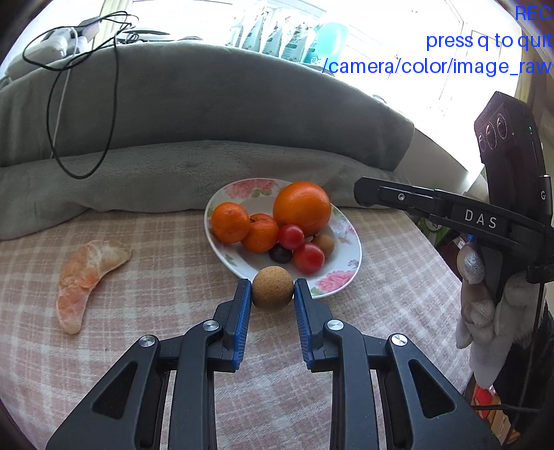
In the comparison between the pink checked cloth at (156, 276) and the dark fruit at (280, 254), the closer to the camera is the pink checked cloth.
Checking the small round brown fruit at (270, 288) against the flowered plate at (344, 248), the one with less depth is the small round brown fruit.
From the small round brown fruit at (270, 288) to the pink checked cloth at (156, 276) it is 12.5 centimeters.
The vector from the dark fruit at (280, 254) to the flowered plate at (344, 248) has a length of 8.0 centimeters.
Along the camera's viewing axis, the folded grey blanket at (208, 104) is 21.3 centimeters out.
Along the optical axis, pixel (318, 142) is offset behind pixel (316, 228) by 7.7 centimeters.
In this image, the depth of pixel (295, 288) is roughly 11.7 centimeters.
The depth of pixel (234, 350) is 7.0 centimeters.
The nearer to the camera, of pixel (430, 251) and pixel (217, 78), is pixel (217, 78).
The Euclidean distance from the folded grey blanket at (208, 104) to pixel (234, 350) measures 24.9 centimeters.
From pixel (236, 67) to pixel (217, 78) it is 2.5 centimeters.
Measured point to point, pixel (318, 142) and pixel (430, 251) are 30.8 centimeters apart.
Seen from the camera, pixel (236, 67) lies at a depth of 19.2 centimeters.
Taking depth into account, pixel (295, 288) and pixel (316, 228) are 12.4 centimeters apart.
